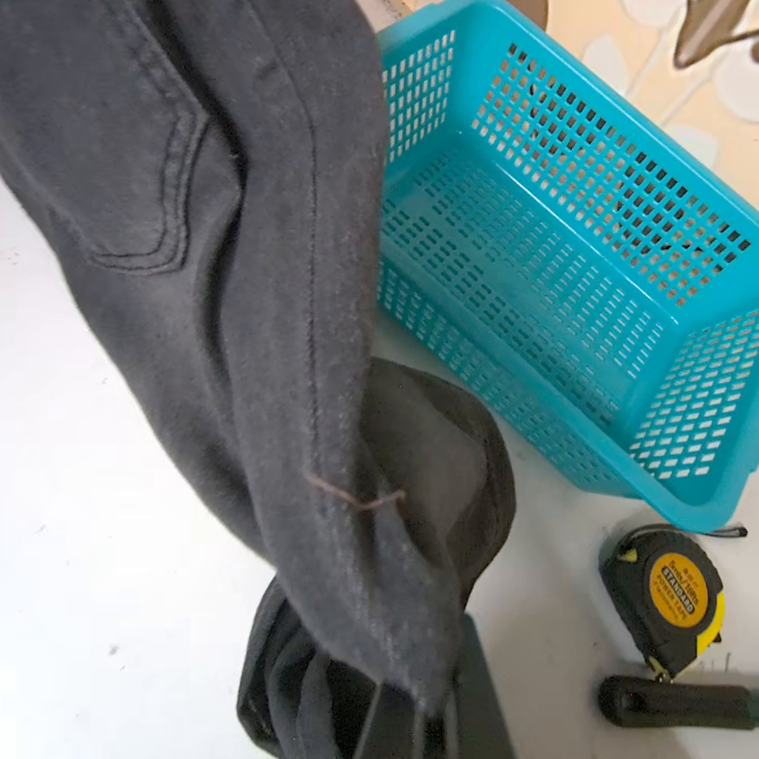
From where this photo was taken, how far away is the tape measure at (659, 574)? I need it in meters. 0.341 meters
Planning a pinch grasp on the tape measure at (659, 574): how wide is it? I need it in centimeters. 7.1 centimeters
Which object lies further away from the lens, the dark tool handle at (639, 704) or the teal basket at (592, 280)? the teal basket
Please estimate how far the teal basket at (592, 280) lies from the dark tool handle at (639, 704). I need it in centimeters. 30.6 centimeters
